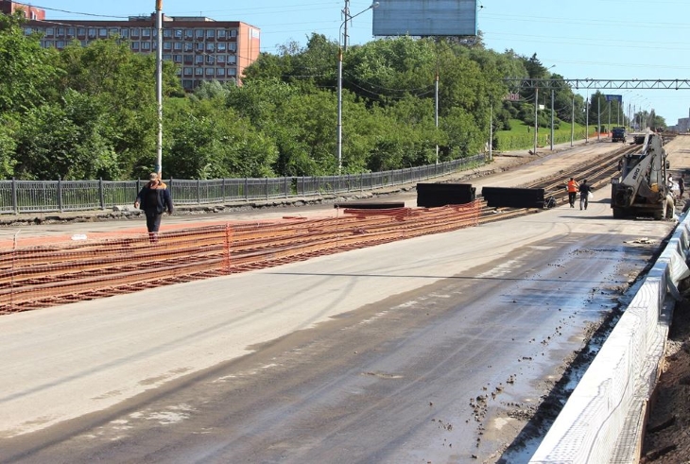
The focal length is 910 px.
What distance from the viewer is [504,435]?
24.5 feet

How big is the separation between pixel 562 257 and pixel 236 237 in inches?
366

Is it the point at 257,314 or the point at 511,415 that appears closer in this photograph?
the point at 511,415

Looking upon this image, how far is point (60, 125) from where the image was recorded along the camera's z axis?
1518 inches

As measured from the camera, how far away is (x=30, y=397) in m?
8.12

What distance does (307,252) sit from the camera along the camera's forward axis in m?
22.0

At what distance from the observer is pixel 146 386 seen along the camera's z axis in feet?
28.5

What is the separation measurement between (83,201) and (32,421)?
29.8m

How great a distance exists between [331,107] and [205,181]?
2275cm

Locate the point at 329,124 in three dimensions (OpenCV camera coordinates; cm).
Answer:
(-110, -760, 6425)

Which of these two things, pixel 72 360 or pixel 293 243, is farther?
pixel 293 243

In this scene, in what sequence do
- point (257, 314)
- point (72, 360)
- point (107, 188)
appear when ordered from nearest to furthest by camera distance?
point (72, 360), point (257, 314), point (107, 188)

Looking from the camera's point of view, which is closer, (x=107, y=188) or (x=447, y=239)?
(x=447, y=239)

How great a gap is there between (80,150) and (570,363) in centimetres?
3147

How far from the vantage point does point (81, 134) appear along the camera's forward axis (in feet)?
127

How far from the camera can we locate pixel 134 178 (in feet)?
143

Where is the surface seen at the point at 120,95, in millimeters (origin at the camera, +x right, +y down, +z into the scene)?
(-11623, -7047, 47156)

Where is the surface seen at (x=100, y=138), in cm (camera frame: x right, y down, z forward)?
(-1065, -408, 3969)

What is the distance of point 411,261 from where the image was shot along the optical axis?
70.4 ft

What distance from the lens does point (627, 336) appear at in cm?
788

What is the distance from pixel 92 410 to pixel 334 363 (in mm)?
3016

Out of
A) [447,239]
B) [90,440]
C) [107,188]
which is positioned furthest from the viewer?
[107,188]

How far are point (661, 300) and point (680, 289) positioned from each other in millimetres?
3449
